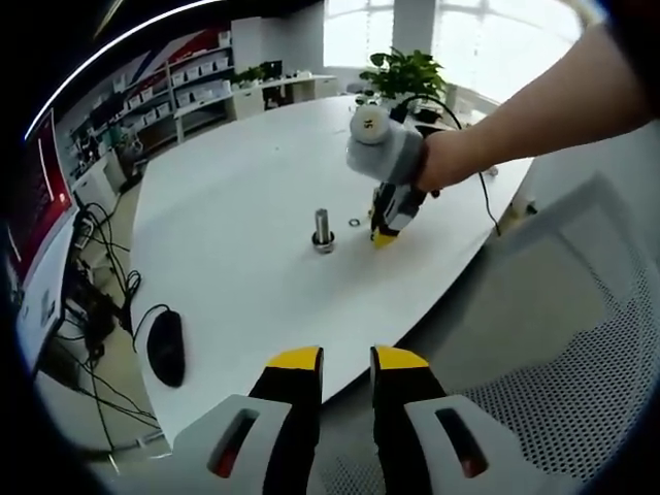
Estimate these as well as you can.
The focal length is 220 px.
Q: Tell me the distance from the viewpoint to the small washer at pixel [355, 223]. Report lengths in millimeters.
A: Approximately 378 mm.
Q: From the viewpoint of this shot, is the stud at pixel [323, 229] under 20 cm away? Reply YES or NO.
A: NO
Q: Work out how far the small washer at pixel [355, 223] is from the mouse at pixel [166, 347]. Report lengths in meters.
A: Roughly 0.359 m.
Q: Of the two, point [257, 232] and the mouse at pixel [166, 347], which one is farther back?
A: I think point [257, 232].
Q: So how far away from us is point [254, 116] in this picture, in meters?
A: Depth: 0.928 m.
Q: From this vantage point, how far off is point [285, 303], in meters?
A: Close to 0.280 m.
